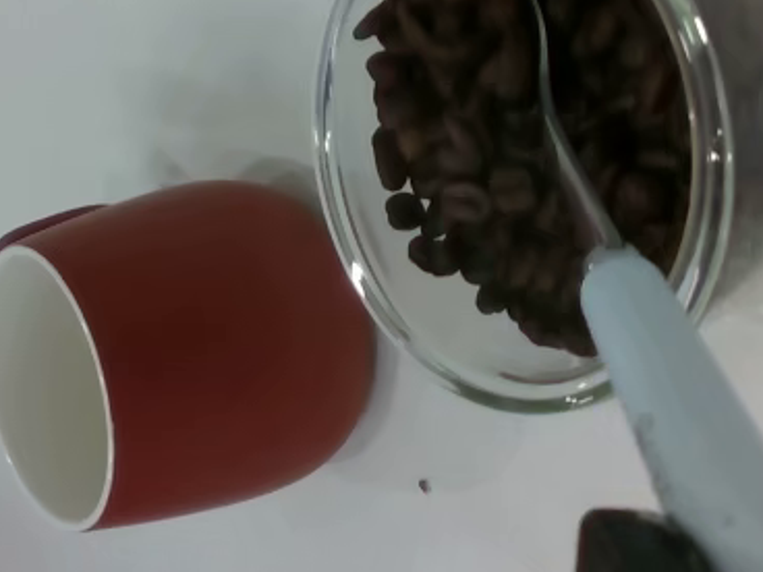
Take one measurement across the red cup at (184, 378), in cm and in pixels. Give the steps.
Real size: about 8.6 cm
Opposite edges: (143, 198), (213, 505)
Apparent size = sqrt((213 - 143)^2 + (505 - 198)^2) = 315 px
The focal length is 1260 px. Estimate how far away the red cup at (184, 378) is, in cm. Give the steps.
Distance = focal length * real size / apparent size = 1260 * 8.6 / 315 = 34.4 cm
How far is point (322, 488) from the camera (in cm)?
39.4
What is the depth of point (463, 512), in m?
0.342
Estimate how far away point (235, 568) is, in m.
0.448
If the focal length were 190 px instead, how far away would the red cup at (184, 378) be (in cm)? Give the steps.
Distance = focal length * real size / apparent size = 190 * 8.6 / 315 = 5.2 cm
